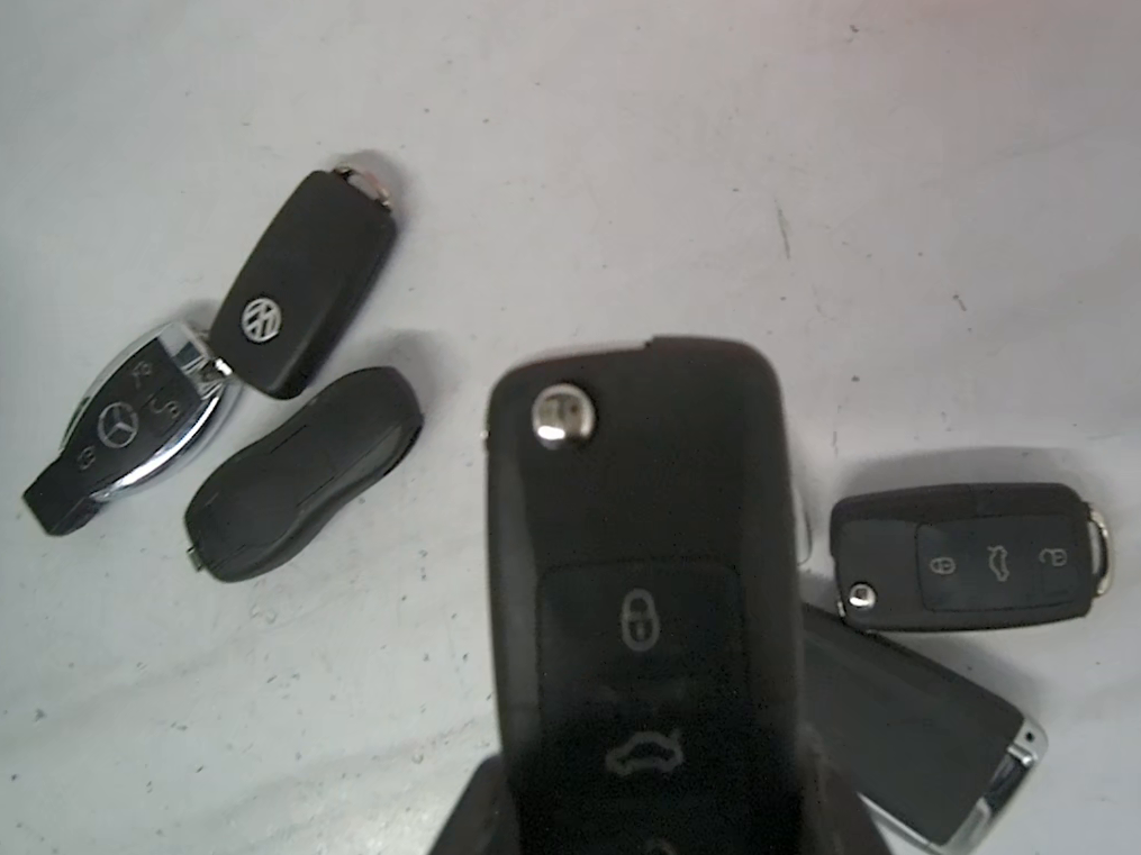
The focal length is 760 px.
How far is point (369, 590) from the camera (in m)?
0.228
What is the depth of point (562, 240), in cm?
23.0
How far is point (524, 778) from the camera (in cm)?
8.1
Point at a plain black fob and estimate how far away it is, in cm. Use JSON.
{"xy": [299, 470], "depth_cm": 21.4}
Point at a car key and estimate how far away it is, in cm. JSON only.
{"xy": [640, 607], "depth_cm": 8.0}
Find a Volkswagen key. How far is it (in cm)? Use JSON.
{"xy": [308, 290], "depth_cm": 22.3}
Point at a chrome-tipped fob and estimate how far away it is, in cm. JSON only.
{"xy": [917, 733], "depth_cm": 19.0}
